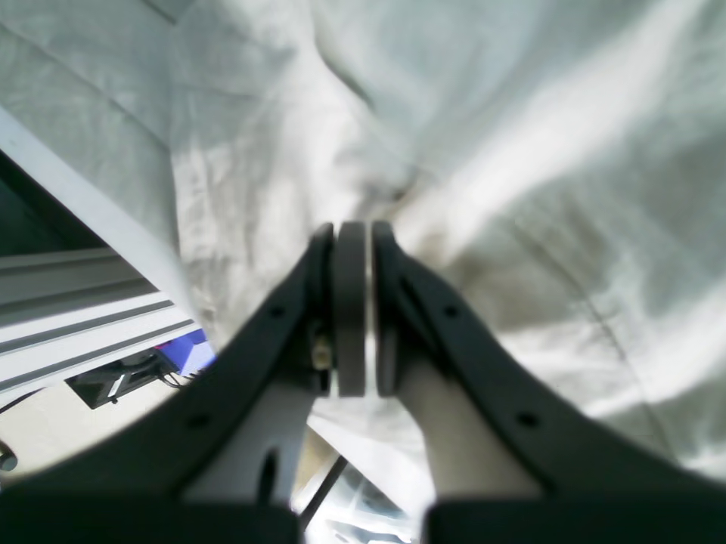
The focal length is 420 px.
<question>I'd like the distance from the camera to the spot at pixel x=629, y=218. (Unit: centimeters) Tell me briefly.</question>
<answer>12.9 centimeters or so.</answer>
<question>depth from camera for the spot at pixel x=72, y=347
(Unit: centimeters) Tell me briefly.</question>
<answer>Maybe 25.5 centimeters.</answer>
<question>What is the distance between the camera and the spot at pixel x=341, y=106? (Unit: centimeters) Tell me briefly.</question>
<answer>The spot at pixel x=341, y=106 sits about 14.7 centimeters away.</answer>
